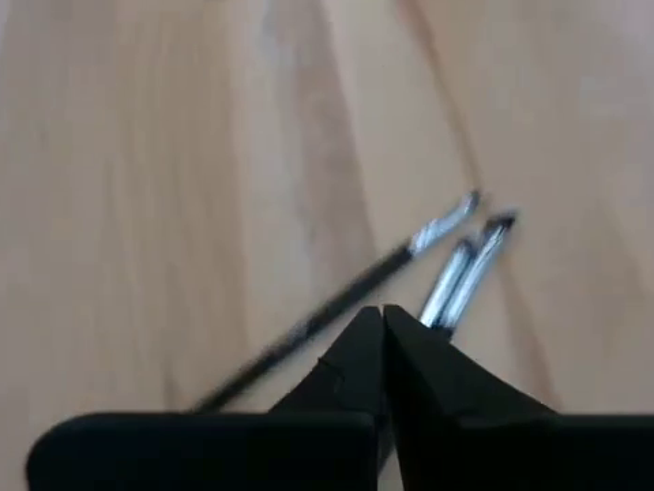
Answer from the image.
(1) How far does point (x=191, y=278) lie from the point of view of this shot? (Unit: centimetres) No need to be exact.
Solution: Close to 14 centimetres.
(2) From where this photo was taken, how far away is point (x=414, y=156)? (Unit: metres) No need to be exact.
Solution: 0.17 metres from the camera.
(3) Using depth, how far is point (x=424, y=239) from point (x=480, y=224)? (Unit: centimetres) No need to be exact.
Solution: About 2 centimetres, straight-line.
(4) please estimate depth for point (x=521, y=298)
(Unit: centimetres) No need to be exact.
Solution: Roughly 15 centimetres.
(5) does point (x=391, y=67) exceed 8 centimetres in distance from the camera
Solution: Yes
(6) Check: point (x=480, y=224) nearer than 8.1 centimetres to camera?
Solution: No
